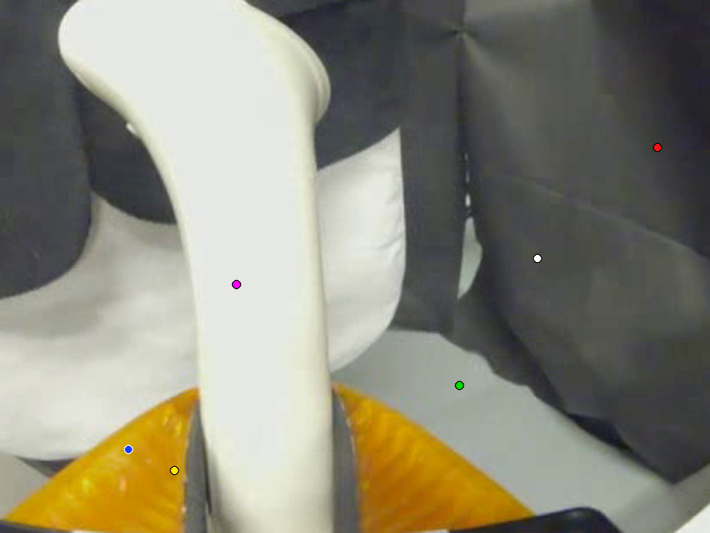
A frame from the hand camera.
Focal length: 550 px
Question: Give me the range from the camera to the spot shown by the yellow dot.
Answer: 10.7 centimeters

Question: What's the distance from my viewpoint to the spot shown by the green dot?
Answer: 117.5 centimeters

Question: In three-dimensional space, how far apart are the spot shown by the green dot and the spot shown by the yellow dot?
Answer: 113.0 centimeters

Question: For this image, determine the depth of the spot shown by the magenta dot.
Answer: 12.6 centimeters

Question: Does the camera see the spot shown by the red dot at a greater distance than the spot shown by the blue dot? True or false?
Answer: true

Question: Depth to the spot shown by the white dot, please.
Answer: 98.8 centimeters

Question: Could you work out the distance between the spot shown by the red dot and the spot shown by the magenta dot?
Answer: 74.6 centimeters

